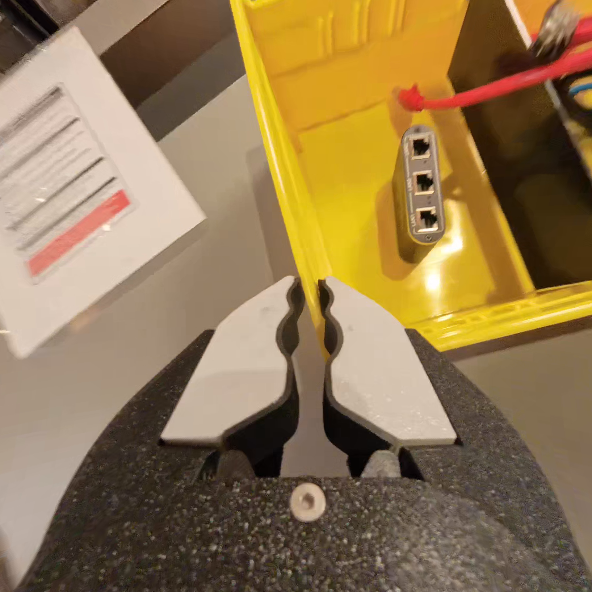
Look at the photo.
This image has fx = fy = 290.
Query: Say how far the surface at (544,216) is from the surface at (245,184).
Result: 8.7 in.
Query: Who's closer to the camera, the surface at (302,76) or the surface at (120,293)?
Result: The surface at (302,76).
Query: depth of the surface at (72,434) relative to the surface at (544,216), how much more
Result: 3.5 in.
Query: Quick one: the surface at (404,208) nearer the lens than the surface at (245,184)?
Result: Yes.
